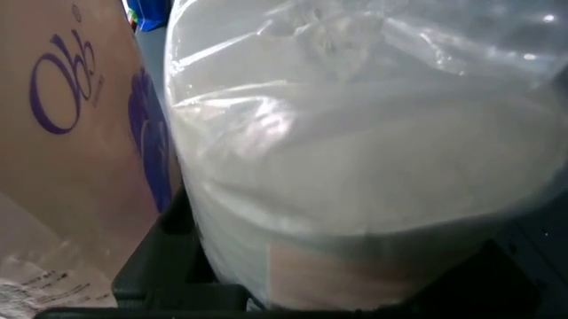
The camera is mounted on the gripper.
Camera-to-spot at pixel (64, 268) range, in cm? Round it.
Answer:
11 centimeters
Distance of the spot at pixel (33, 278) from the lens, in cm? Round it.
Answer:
10 centimeters
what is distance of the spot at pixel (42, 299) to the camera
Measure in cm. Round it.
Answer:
11 centimeters
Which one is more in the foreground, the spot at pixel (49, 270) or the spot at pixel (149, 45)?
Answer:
The spot at pixel (49, 270)
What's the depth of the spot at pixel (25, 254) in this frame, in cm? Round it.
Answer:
10 centimeters
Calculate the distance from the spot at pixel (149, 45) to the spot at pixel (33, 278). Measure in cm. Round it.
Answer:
37 centimeters
